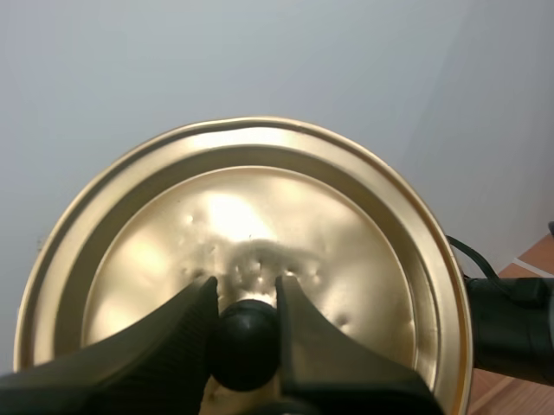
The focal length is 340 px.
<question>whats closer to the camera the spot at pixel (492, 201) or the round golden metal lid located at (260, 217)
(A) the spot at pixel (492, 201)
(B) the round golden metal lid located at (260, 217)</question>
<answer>B</answer>
